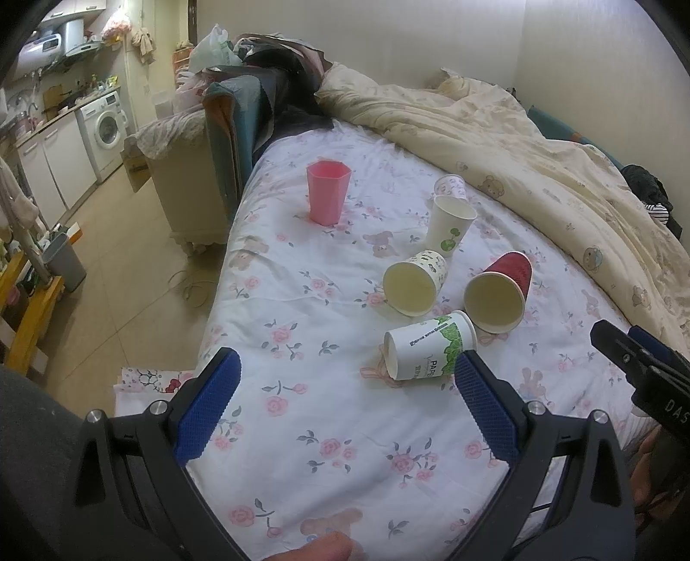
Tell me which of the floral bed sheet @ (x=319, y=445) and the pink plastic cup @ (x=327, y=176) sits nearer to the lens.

floral bed sheet

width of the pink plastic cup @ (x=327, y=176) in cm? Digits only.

5.7

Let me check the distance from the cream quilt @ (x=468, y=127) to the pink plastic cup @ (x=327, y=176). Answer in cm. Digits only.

63.9

